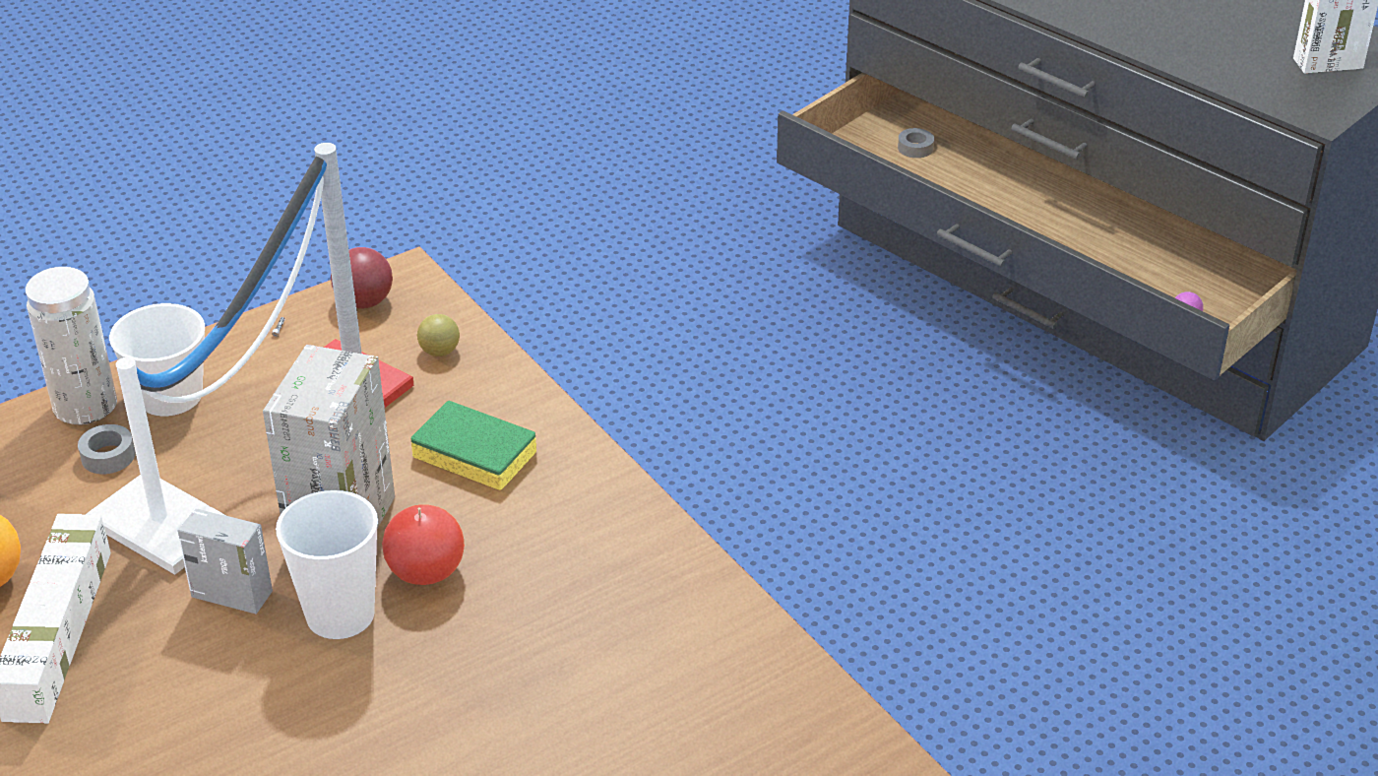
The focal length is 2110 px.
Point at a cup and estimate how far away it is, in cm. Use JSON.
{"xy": [338, 578], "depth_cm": 178.1}
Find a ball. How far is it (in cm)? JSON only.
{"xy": [438, 335], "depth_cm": 211.4}
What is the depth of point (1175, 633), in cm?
275.6
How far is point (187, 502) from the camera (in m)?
1.95
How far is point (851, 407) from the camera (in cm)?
311.2
